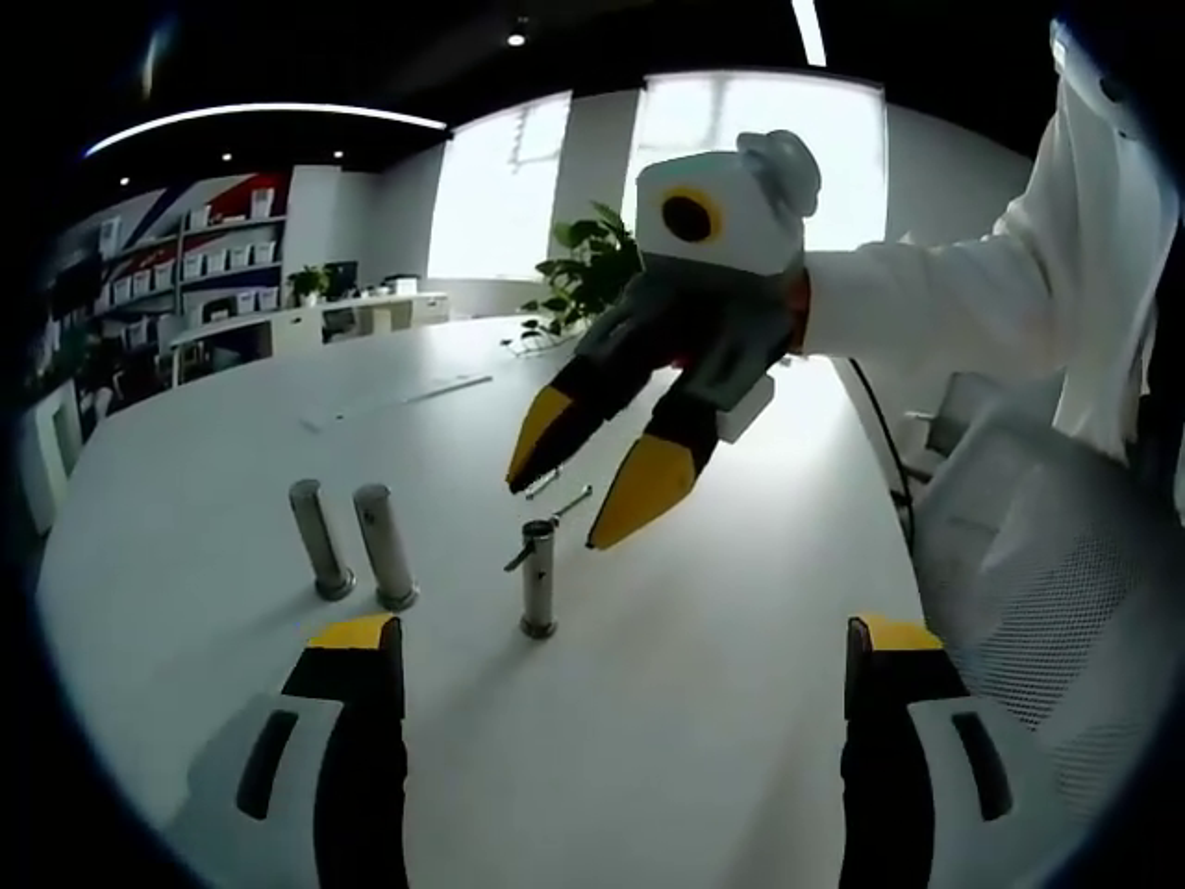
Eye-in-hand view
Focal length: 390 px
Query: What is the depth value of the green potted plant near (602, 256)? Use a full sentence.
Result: Along the camera's viewing axis, the green potted plant near (602, 256) is 80.7 cm out.
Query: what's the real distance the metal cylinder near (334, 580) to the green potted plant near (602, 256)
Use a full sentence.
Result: The distance from the metal cylinder near (334, 580) to the green potted plant near (602, 256) is 83.1 cm.
